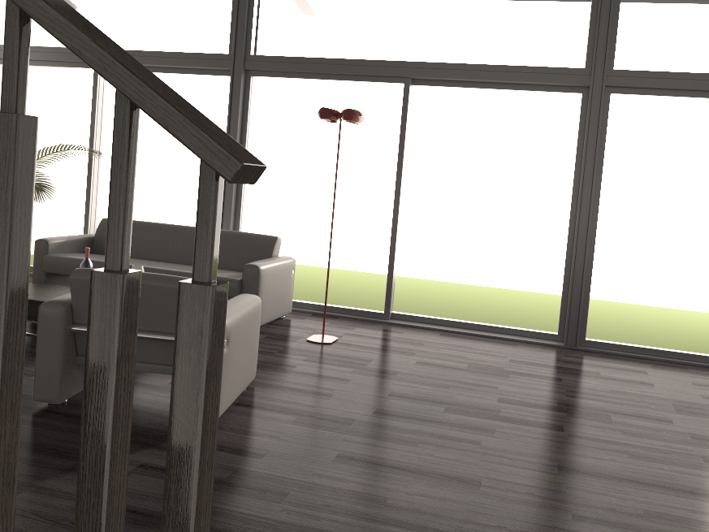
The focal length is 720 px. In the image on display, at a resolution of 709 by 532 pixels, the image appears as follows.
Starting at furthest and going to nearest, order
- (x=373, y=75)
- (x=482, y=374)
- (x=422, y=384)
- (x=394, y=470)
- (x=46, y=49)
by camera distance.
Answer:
(x=46, y=49) → (x=373, y=75) → (x=482, y=374) → (x=422, y=384) → (x=394, y=470)

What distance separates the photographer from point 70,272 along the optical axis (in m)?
6.06

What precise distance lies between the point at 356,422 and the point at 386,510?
0.99m

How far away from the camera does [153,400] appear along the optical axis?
3.92 meters

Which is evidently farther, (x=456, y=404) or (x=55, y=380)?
(x=456, y=404)

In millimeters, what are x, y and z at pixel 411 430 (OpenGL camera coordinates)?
(295, -846, -3778)

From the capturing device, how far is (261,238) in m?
6.38

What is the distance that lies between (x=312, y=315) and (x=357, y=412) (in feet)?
8.79

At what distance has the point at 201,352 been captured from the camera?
2.68 ft

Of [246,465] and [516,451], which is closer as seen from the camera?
[246,465]

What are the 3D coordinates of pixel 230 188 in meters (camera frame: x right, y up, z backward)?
(-1.18, 0.74, -6.85)

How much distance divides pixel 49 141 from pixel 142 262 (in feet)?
13.0

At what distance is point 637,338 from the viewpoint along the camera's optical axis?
6.84 m

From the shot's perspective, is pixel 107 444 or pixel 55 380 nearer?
pixel 107 444

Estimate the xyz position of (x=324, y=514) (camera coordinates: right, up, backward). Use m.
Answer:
(-0.11, -0.93, -2.77)

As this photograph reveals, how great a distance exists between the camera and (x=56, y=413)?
3.60 meters

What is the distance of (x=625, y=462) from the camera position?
3.57 metres

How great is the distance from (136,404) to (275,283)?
2.30 m

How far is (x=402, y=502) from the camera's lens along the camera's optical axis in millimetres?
2927

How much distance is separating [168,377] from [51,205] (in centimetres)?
585

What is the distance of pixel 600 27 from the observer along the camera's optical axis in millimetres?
5819

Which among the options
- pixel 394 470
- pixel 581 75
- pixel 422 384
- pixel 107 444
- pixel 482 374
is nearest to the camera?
pixel 107 444

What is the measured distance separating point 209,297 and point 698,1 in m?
8.00
